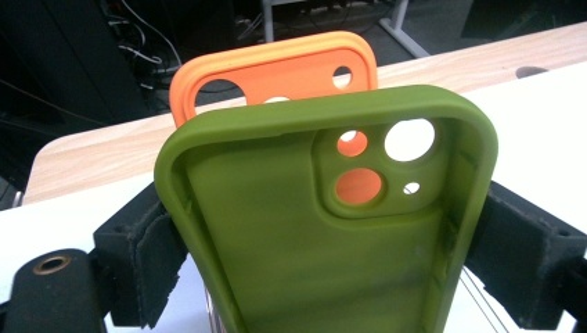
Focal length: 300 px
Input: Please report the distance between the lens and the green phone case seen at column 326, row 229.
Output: 8.1 cm
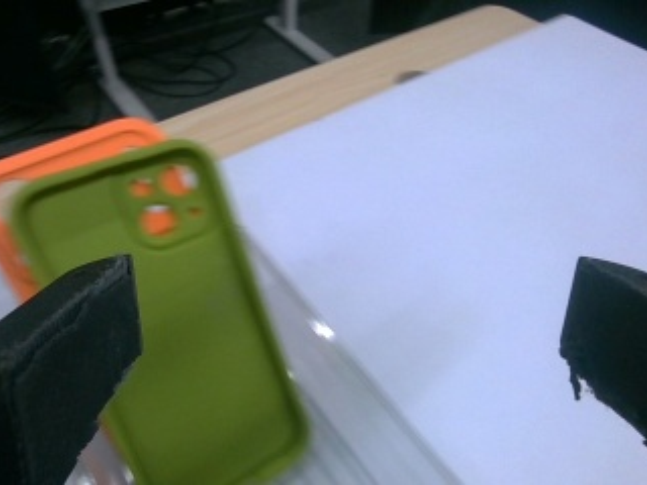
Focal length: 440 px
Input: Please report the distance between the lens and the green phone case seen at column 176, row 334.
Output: 18.0 cm
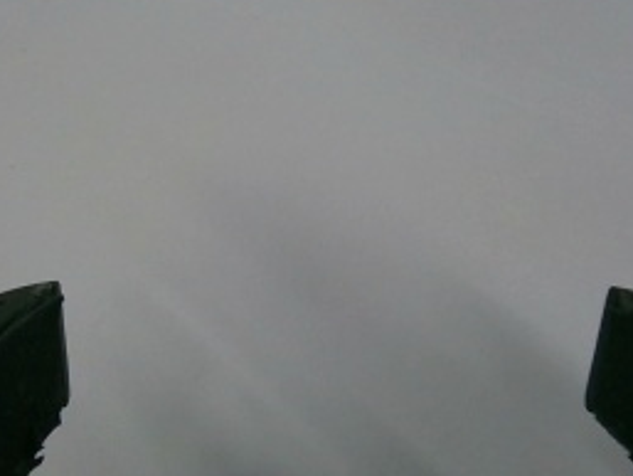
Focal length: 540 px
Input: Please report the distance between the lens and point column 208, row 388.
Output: 13.8 cm
